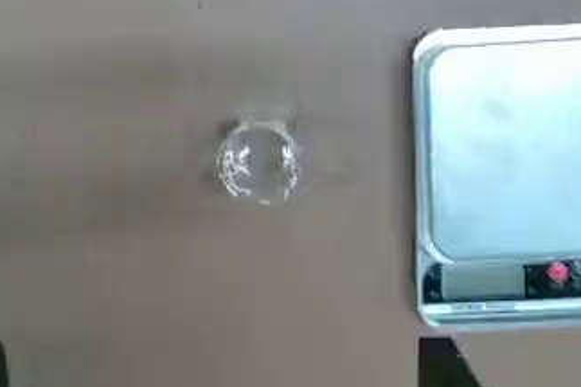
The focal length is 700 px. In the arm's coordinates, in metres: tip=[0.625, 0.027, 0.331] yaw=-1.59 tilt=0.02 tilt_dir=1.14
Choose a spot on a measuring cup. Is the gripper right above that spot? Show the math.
Measuring cup: at (259, 162)
Going straight down, the gripper lands at: (255, 128)
Error right in the picture ≈ 0.002 m
Error up in the picture ≈ -0.025 m
Picture right, in the arm's axes = (cos(yaw), sin(yaw)) = (cos(-1.59), sin(-1.59)) = (-0.019, -1.000)
Picture up, in the arm's axes = (-sin(yaw), cos(yaw)) = (1.000, -0.019)
Move = error right · picture right + error up · picture up = 0.002 · (-0.019, -1.000) + (-0.025) · (1.000, -0.019) = (-0.025, -0.002) m
New position = tip + move = (0.625, 0.027) + (-0.025, -0.002) = (0.600, 0.025) m
Length of the move = √((-0.025)² + (-0.002)²) = 0.025 m
Lined up (within 0.02 m)? 0.025 ≥ 0.02, so no
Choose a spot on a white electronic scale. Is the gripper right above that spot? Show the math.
White electronic scale: at (529, 173)
Going straight down, the gripper lands at: (255, 128)
Error right in the picture ≈ 0.175 m
Error up in the picture ≈ -0.027 m
Picture right, in the arm's axes = (cos(yaw), sin(yaw)) = (cos(-1.59), sin(-1.59)) = (-0.019, -1.000)
Picture up, in the arm's axes = (-sin(yaw), cos(yaw)) = (1.000, -0.019)
Move = error right · picture right + error up · picture up = 0.175 · (-0.019, -1.000) + (-0.027) · (1.000, -0.019) = (-0.030, -0.174) m
New position = tip + move = (0.625, 0.027) + (-0.030, -0.174) = (0.595, -0.147) m
Length of the move = √((-0.030)² + (-0.174)²) = 0.177 m
Lined up (within 0.02 m)? 0.177 ≥ 0.02, so no
